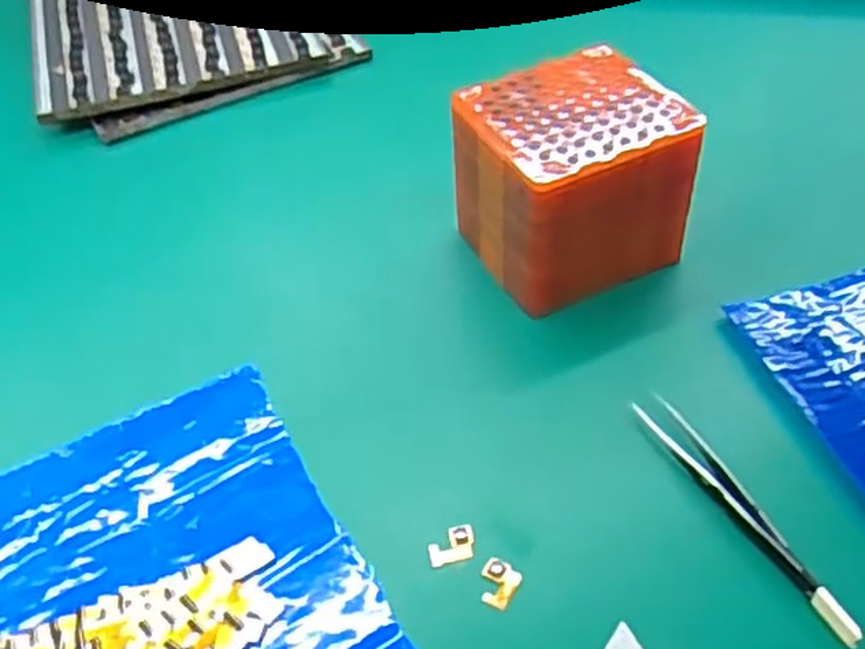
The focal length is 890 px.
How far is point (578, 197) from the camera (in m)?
0.395
